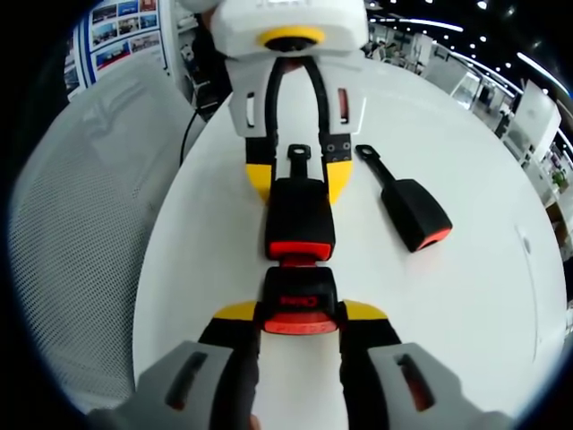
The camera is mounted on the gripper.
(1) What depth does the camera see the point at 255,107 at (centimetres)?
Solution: ~11.4 centimeters
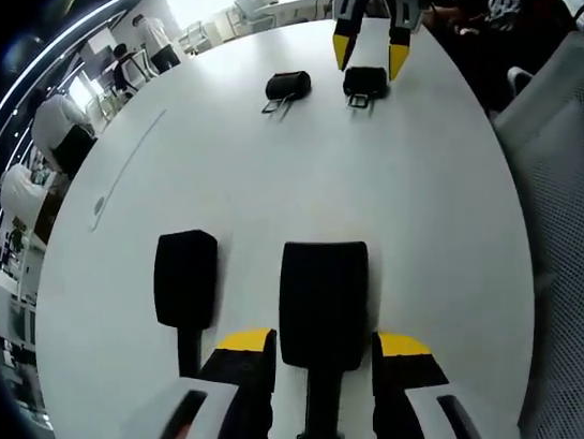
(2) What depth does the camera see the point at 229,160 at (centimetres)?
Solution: ~24.3 centimeters
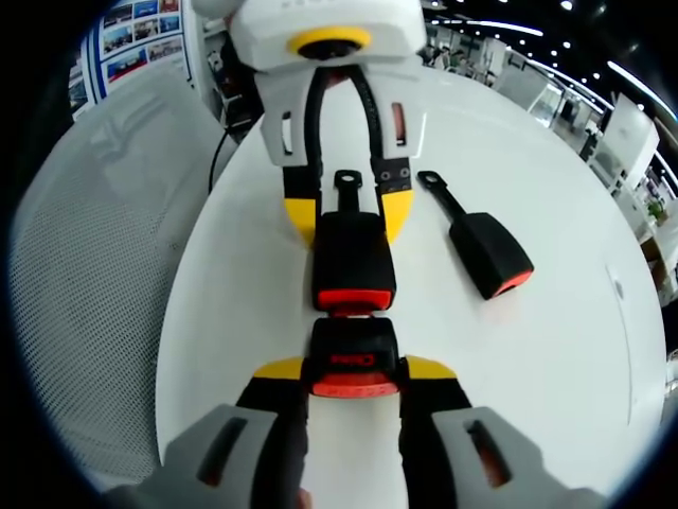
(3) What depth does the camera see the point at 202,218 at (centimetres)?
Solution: ~18.9 centimeters
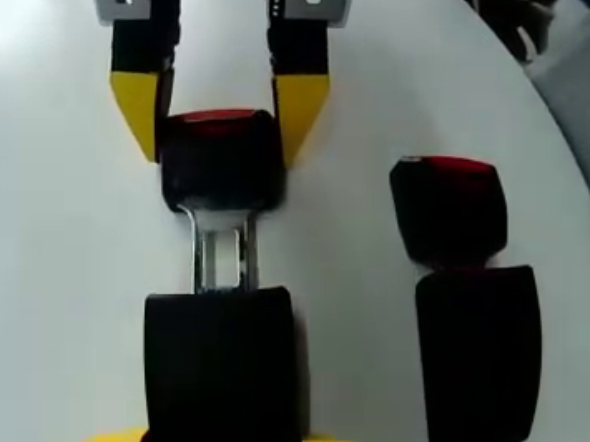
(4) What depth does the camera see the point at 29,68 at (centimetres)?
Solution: ~18.9 centimeters
